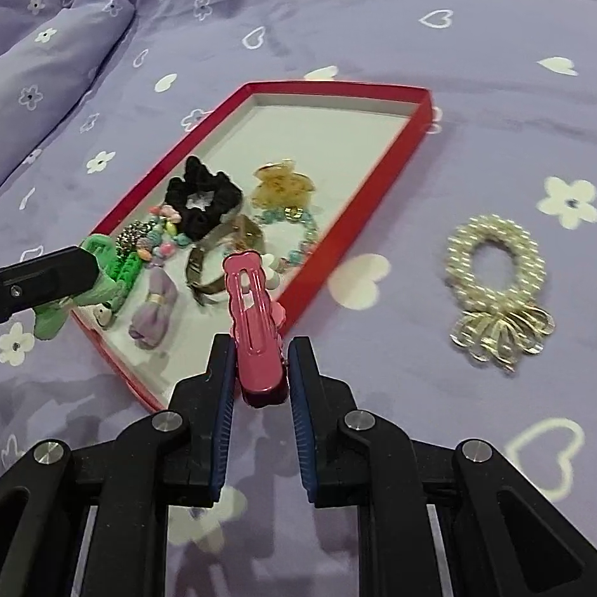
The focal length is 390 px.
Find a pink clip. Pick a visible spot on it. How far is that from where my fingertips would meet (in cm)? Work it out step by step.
Where the fingertips would meet: at (260, 353), depth: about 12.9 cm
Pink clip: at (254, 330), depth: about 12.8 cm
Forward = object depth - fingertip depth = 12.8 - 12.9 = -0.1 cm
Right of the fingertips: about -0.2 cm
Down from the fingertips: about -0.8 cm
Straight-line distance = sqrt(forward^2 + right^2 + down^2) = sqrt((-0.1)^2 + (-0.2)^2 + (-0.8)^2) = 0.8 cm
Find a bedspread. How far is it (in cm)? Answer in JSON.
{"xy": [515, 18], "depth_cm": 27.9}
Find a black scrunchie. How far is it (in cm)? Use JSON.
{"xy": [198, 181], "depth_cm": 32.3}
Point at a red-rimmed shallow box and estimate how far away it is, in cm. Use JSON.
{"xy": [349, 135], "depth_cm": 31.3}
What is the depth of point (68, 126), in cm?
60.8
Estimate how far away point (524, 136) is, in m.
0.223
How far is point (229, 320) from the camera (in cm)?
24.0
